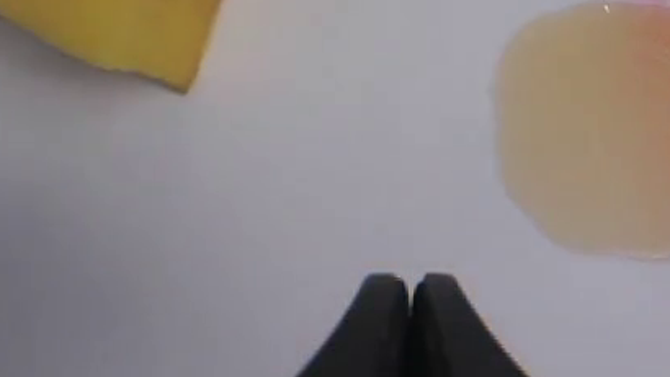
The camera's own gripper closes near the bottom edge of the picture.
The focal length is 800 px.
Q1. Compute the depth of the spill at <659, 129> in camera coordinates.
1: 553 mm 2: 1175 mm 3: 260 mm
A1. 3

Q2. Would the tool's pointing direction hit within 40 mm of the spill at <659, 129>?
1: Yes 2: No
A2. 2

